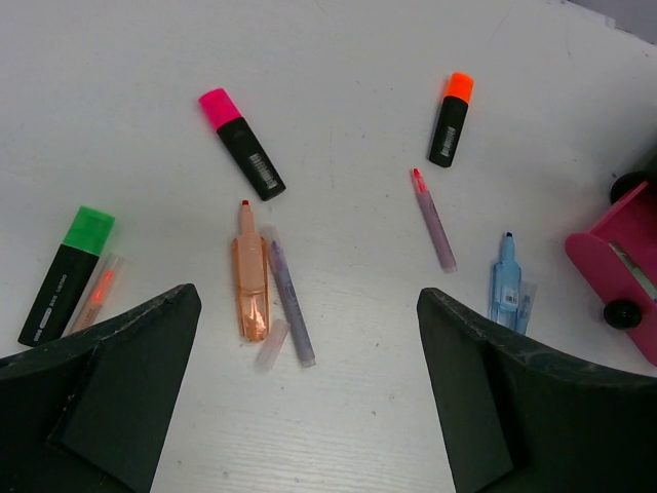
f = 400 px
The photo places the spot at pixel (473, 414) at a depth of 9.5 cm.
Checking the spot at pixel (643, 198) against the spot at pixel (107, 329), the one with less depth is the spot at pixel (107, 329).
Of the spot at pixel (488, 423) and the spot at pixel (652, 220), the more remote from the camera is the spot at pixel (652, 220).
The camera sees the spot at pixel (281, 450) at a depth of 30.9 cm.
The straight-line distance between the spot at pixel (643, 198) and the spot at pixel (652, 220) is 2.7 cm.
